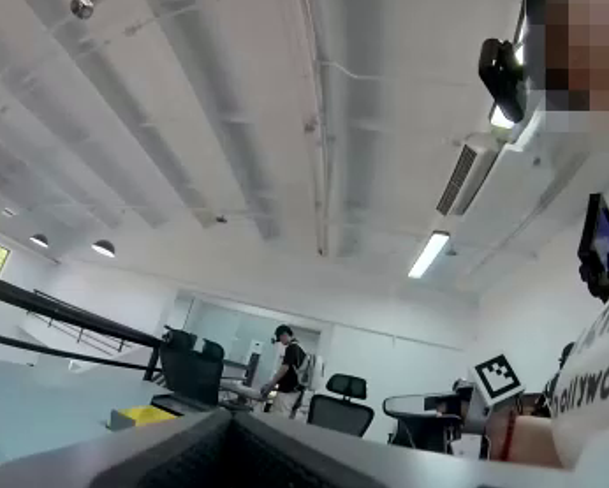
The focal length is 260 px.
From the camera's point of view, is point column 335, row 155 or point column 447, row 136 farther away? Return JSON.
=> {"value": "point column 335, row 155"}
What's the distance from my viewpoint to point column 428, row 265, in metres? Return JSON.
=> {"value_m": 3.75}
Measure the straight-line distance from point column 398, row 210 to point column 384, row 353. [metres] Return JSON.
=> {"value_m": 2.35}
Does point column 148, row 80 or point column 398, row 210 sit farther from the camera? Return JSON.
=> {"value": "point column 398, row 210"}
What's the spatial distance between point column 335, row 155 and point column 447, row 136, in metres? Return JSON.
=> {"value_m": 1.27}
